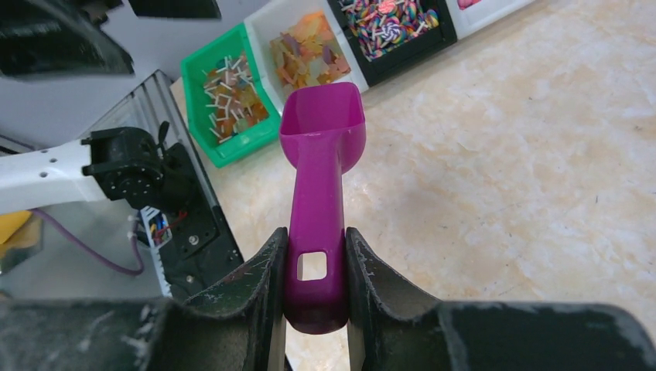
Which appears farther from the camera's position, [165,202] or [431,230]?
[165,202]

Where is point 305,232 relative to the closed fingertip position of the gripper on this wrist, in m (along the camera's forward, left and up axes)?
(-0.019, 0.005, 0.003)

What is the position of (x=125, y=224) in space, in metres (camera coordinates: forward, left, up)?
(0.552, 0.337, -0.061)

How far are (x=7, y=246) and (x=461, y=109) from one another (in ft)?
2.83

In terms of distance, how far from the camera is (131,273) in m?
0.51

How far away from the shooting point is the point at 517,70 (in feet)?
1.29

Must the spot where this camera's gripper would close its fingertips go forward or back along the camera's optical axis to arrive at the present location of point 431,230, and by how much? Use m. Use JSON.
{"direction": "forward", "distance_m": 0.220}

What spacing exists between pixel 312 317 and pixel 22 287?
746 millimetres

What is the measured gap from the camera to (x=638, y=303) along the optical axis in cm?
28.4

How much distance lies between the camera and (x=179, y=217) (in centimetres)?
50.0

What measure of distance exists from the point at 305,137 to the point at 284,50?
36.3 cm

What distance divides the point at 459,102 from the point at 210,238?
37.5 cm

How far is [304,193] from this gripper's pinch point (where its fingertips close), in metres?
0.02

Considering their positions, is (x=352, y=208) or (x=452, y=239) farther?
(x=352, y=208)

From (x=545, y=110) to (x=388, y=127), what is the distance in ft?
0.57

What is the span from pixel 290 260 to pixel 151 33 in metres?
0.66

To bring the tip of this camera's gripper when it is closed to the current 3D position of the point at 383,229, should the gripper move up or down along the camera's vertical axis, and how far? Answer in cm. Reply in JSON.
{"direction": "down", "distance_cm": 2.8}

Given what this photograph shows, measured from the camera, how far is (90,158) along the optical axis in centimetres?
39.0

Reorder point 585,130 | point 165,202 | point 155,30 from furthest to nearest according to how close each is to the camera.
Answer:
point 155,30 > point 165,202 > point 585,130

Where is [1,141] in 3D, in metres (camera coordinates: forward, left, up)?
(0.627, 0.620, 0.089)

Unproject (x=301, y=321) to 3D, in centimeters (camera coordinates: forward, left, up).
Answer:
(10.9, 0.9, -4.4)

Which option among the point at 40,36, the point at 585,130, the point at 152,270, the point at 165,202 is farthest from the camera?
the point at 152,270

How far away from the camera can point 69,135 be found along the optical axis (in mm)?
683

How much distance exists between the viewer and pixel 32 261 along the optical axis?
0.61 meters

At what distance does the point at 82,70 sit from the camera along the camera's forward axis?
0.557 feet

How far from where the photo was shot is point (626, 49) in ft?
1.16

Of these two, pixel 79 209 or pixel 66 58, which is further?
pixel 79 209
